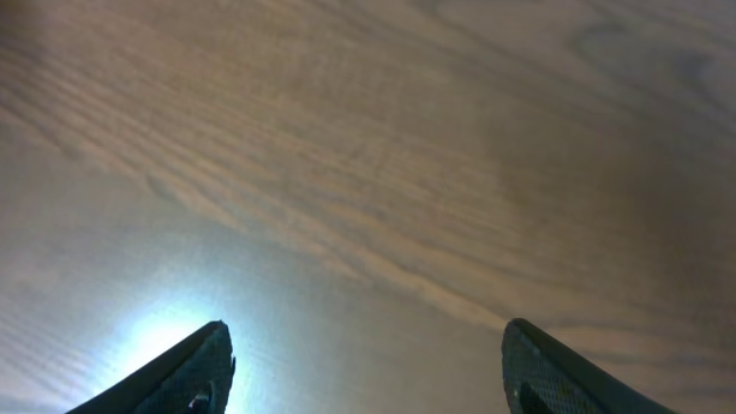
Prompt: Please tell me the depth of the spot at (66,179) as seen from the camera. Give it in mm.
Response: About 327 millimetres.

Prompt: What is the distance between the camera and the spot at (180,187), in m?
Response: Around 0.325 metres.

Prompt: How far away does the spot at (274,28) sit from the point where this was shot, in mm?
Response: Around 341 millimetres.

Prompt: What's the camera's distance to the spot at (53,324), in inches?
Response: 12.3 inches.

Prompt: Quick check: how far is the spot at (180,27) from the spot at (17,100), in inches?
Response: The distance is about 6.2 inches.

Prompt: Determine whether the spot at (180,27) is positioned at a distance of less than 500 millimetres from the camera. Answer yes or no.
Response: yes

